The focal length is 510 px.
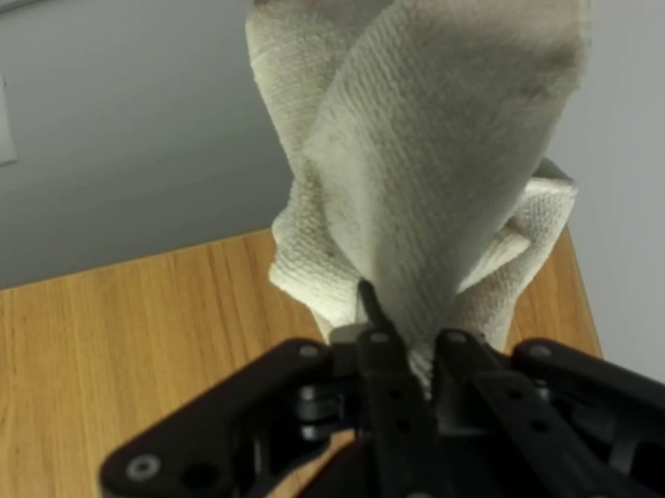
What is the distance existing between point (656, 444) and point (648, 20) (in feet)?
1.827

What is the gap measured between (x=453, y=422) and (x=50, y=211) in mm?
635

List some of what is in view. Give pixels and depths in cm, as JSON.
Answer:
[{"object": "wooden cabinet door", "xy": [73, 373], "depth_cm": 22.7}, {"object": "white towel", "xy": [420, 153], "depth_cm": 14.0}]

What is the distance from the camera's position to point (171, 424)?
0.094m

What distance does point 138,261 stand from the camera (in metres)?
0.230

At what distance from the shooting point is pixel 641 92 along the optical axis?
528 mm

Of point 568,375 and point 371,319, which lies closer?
point 568,375

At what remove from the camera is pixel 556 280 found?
0.231m

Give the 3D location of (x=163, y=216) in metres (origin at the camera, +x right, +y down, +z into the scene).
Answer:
(-0.208, -0.040, 0.611)

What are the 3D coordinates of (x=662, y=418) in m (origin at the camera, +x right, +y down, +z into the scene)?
(0.063, 0.033, 0.103)

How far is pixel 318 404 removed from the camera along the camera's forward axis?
0.121 meters

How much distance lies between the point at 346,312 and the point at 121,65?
23.33 inches

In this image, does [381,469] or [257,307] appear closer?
[381,469]

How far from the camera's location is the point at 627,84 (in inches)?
20.94

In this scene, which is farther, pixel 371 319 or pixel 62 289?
pixel 62 289

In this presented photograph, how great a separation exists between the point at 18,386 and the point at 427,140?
21.6 centimetres

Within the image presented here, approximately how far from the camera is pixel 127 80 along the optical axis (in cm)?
62.4

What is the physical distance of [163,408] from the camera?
22.5cm
